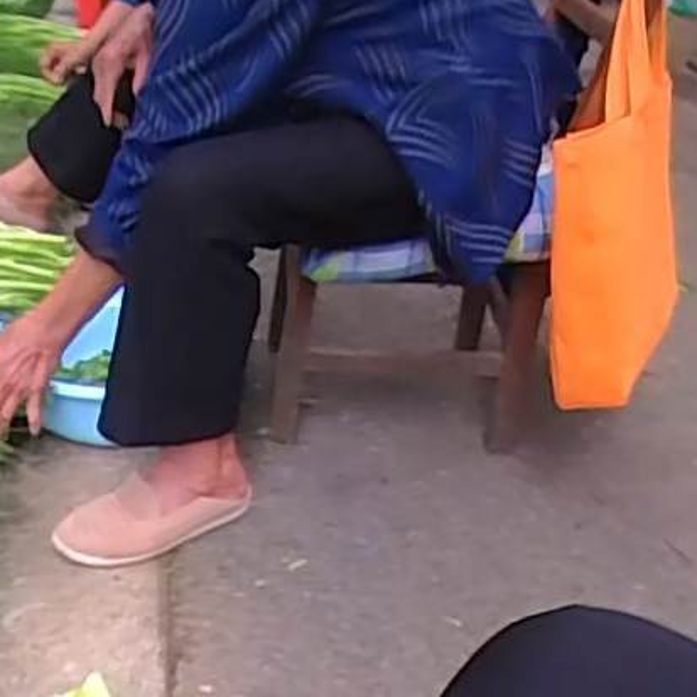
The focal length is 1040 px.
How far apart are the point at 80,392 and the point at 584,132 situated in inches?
25.40

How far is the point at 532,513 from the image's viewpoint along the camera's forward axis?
1272 millimetres

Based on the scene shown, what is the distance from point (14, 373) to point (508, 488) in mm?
616

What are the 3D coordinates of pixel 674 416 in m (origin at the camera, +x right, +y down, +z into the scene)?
(0.456, 0.095, 1.493)

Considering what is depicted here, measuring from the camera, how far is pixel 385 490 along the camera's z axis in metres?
1.277

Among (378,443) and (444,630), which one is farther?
(378,443)

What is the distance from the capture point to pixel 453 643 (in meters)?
1.067

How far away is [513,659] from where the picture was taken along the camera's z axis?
0.426 meters

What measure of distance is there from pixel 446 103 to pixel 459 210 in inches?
4.13

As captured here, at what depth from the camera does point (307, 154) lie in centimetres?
102.9

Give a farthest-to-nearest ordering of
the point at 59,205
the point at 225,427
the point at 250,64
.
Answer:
the point at 59,205 → the point at 225,427 → the point at 250,64

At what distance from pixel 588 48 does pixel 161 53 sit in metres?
0.565

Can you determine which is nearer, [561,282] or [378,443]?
[561,282]

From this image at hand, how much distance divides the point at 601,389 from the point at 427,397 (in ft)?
1.245

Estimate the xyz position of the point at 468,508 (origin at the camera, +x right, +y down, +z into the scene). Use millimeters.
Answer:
(144, 194, 1263)

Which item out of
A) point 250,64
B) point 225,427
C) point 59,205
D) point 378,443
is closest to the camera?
point 250,64

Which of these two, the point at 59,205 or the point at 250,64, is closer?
the point at 250,64

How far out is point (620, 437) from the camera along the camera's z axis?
142.9 centimetres

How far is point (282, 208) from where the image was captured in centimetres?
100.8

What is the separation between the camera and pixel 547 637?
43.0 cm

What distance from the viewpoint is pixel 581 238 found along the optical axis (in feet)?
3.553

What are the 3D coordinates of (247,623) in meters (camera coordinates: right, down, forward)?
(-0.105, 0.286, 1.070)

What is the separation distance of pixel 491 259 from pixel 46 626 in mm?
594
